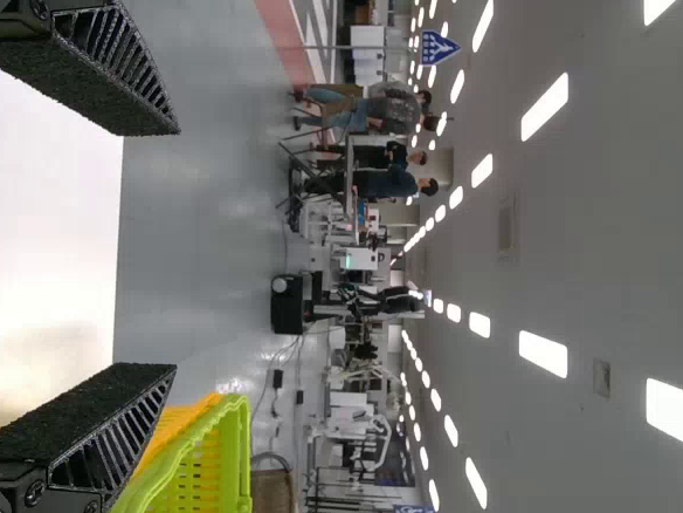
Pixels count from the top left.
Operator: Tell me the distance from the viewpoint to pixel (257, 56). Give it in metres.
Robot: 3.89 metres.
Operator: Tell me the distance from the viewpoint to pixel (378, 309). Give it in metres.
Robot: 4.55 metres.
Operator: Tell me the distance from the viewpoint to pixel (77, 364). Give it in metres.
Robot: 0.56 metres.
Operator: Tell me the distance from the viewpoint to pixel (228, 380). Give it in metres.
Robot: 3.32 metres.
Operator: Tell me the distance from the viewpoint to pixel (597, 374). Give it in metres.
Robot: 3.40 metres.
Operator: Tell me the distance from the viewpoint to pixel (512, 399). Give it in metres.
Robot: 5.28 metres.
